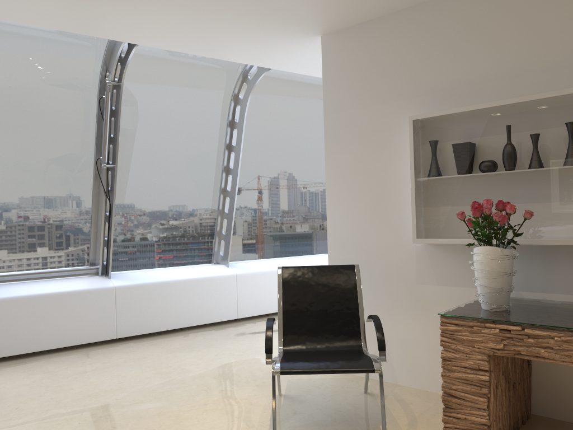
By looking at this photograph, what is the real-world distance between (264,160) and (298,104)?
91 cm

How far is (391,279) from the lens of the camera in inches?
154

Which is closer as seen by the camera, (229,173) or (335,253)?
(335,253)

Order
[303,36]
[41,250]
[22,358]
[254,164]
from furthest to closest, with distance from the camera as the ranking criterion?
1. [254,164]
2. [41,250]
3. [22,358]
4. [303,36]

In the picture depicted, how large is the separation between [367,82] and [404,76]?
1.08 ft

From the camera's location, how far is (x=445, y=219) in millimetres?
3430

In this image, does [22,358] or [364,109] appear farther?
[22,358]

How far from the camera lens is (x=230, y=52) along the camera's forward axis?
4.69m

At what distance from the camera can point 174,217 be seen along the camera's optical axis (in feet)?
20.6

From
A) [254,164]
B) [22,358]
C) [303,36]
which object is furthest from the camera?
[254,164]

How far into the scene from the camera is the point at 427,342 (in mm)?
3710

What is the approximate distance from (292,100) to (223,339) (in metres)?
3.27

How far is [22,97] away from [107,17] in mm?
1761

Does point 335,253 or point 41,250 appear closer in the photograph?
point 335,253

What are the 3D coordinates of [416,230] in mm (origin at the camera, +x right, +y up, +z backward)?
(934, -111, -3577)

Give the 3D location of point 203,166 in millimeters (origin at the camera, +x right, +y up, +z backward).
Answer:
(-1051, 616, -6318)

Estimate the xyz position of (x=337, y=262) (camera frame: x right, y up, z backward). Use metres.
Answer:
(0.43, -0.41, -4.25)

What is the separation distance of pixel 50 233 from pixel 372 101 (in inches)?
149

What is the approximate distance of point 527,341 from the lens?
2.52 meters

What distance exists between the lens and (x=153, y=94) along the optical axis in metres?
5.69

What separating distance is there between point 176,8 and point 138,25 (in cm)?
47

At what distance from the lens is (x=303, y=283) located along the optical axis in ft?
12.2

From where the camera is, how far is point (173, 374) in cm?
430
